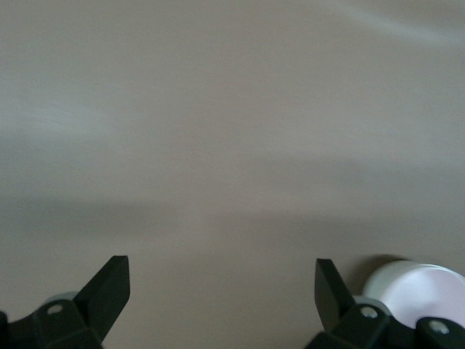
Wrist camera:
Figure out the distance from the fingertips to the pink bowl seen at (427, 296). [cm] A rough figure will do. Write numbers in words.
thirty-one centimetres
